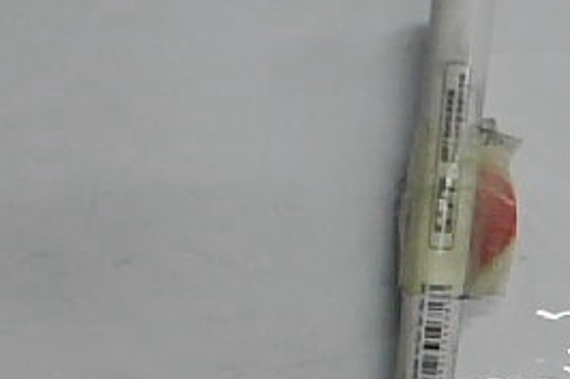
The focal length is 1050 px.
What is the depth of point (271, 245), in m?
0.273
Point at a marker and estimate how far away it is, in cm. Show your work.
Pixel: (438, 193)
Endpoints: (402, 221), (470, 227)
Size in the image = sqrt((470 - 402)**2 + (227 - 221)**2) = 68 px
Actual size ~ 1.7 cm
Distance from the camera = focal length * actual size / size in the image = 1050 * 1.7 / 68 = 26.2 cm
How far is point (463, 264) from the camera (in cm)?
25.6
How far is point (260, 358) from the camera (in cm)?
27.3
